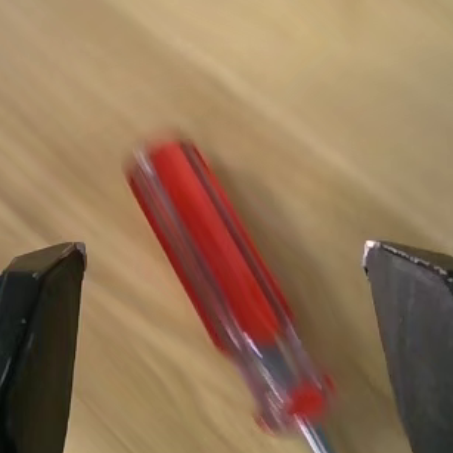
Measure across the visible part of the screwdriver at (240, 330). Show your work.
Physical span: about 2.2 cm
Edge pixels: (214, 345), (287, 305)
Span in the image = sqrt((287 - 214)^2 + (345 - 305)^2) = 83 px
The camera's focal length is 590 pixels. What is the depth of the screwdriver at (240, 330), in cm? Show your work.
Depth = focal length * physical span / span in the image = 590 * 2.2 / 83 = 15.6 cm
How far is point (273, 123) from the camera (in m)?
0.196
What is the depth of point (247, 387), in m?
0.163
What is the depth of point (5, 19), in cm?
20.4
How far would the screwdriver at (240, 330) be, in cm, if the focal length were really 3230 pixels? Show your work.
Depth = focal length * physical span / span in the image = 3230 * 2.2 / 83 = 85.6 cm
